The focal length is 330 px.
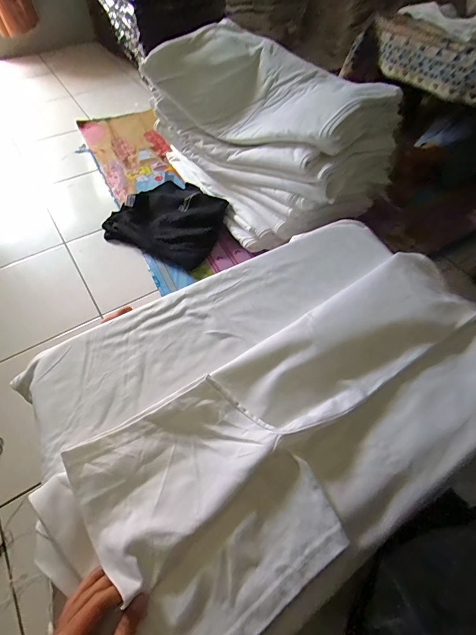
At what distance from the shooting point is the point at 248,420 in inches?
15.76

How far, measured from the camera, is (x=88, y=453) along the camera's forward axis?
14.18 inches

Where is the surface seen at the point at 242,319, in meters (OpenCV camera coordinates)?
(0.006, 0.004, 0.499)

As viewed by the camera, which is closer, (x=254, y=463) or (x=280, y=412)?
(x=254, y=463)

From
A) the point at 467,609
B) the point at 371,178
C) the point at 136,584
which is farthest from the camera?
the point at 371,178

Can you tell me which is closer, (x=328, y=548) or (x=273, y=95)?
(x=328, y=548)

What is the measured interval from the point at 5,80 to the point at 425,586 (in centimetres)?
257.8

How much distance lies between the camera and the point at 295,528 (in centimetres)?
34.4

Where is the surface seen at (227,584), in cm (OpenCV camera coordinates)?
(-1.1, 26.1, 32.0)

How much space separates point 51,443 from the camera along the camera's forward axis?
39.4cm

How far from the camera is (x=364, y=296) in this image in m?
0.50

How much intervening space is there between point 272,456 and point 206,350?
168mm

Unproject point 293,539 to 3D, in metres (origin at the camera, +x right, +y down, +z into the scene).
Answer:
(0.057, 0.230, 0.340)

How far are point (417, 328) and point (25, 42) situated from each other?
87.41 inches

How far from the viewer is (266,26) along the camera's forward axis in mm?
1603

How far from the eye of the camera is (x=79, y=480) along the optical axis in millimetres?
343

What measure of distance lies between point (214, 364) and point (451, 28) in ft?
3.86

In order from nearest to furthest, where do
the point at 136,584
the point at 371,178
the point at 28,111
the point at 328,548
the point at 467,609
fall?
1. the point at 136,584
2. the point at 328,548
3. the point at 467,609
4. the point at 371,178
5. the point at 28,111

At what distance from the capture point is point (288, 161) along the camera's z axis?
2.407 feet

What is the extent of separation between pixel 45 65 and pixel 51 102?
0.16 metres

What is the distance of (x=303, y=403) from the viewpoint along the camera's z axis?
0.42m

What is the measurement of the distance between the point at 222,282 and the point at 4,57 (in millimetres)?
2100

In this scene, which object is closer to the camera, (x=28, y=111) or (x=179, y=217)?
(x=179, y=217)
